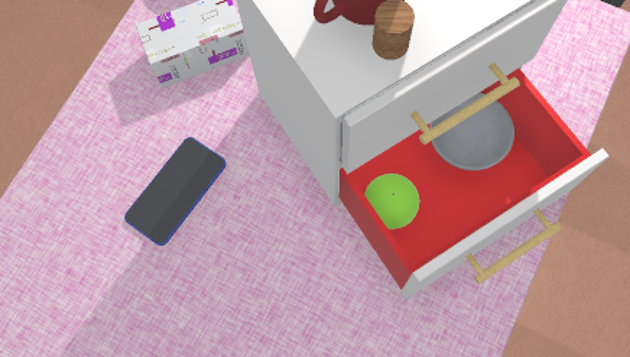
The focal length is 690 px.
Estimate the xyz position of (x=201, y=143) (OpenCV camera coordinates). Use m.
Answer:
(-0.159, -0.049, 0.966)

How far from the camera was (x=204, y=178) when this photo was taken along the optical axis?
0.950m

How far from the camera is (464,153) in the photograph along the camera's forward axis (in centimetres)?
94.6

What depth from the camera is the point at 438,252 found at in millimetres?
792

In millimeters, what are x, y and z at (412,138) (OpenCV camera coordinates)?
(135, -57, 959)

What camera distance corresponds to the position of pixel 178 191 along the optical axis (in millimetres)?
945

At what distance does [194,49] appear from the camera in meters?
0.938

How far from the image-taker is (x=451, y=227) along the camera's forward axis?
92.0cm

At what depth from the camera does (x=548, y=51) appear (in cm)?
100.2

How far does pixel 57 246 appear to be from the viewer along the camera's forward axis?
3.069 feet

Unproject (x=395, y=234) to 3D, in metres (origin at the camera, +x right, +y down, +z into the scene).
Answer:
(0.106, 0.074, 0.919)

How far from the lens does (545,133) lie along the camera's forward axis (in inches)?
34.48
